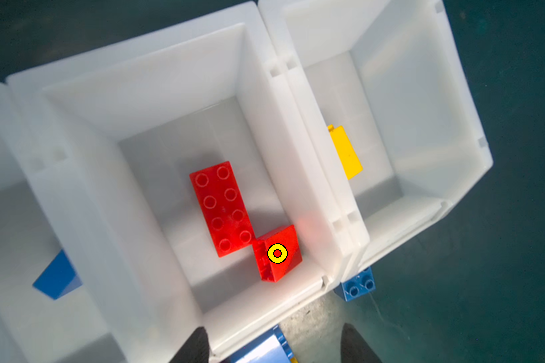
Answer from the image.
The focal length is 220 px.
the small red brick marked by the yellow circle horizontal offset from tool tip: 0.5cm right
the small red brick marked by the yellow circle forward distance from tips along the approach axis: 7.7cm
